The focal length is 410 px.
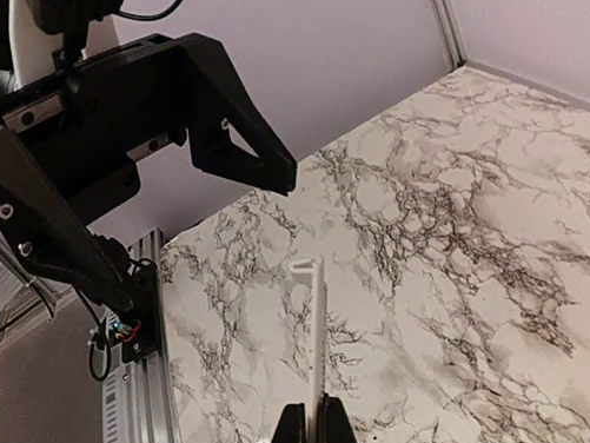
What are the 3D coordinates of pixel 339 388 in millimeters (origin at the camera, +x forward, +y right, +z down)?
(377, 44, 164)

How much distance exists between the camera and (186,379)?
18.41 inches

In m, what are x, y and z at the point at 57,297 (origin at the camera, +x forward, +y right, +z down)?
(0.764, -0.513, 0.166)

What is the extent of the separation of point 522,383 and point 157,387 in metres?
0.424

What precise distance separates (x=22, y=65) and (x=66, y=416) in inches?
22.28

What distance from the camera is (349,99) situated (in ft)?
2.527

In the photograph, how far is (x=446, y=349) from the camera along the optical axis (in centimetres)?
35.6

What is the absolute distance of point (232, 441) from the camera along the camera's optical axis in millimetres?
379

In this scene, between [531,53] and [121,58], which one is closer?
[121,58]

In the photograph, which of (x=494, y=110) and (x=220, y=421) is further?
(x=494, y=110)

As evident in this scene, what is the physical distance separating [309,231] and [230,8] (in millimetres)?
399

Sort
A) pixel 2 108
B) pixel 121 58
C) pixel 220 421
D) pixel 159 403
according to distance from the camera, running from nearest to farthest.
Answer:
pixel 2 108
pixel 121 58
pixel 220 421
pixel 159 403

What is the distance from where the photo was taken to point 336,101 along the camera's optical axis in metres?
0.764

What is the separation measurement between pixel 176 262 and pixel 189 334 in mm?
177

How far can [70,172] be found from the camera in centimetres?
16.2

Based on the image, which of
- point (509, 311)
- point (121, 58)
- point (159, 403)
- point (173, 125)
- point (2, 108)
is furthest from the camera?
point (159, 403)

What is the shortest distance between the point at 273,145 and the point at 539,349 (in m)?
0.311

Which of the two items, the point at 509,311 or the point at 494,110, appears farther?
the point at 494,110

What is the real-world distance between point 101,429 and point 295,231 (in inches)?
15.60

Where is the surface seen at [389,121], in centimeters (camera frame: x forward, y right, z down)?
(69.7, 16.8, -17.7)

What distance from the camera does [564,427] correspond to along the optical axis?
0.249 m

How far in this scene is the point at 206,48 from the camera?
0.543 feet

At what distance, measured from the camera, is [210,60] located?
0.163 metres
